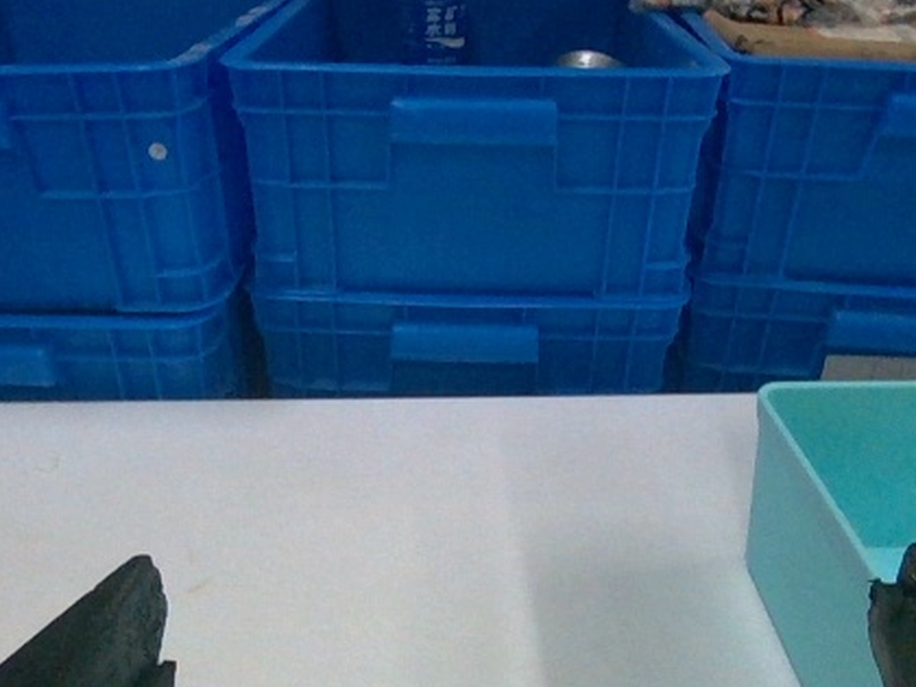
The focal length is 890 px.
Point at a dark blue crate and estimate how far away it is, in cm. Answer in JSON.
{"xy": [866, 173], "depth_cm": 60.5}
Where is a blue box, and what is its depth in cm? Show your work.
Pixel: (513, 173)
Opposite edges: (248, 129), (699, 139)
Size in pixels = sqrt((699 - 248)**2 + (139 - 129)**2) = 451 px
True size ~ 28.7 cm
Distance = focal length * true size / size in pixels = 890 * 28.7 / 451 = 56.6 cm
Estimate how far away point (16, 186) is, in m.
0.536
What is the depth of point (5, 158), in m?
0.527
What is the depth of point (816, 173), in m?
0.608
